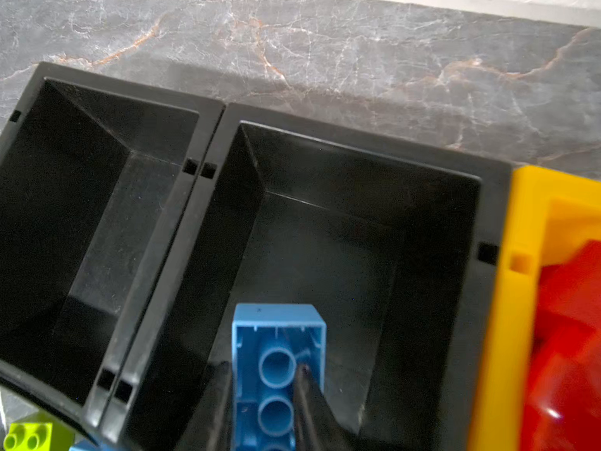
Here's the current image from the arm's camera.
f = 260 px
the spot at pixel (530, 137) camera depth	198 mm
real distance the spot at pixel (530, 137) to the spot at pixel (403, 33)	116 mm
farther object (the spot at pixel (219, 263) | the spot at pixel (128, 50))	the spot at pixel (128, 50)
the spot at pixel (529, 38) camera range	216 mm
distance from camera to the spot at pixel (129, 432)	91 mm
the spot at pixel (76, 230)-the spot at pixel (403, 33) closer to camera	the spot at pixel (76, 230)
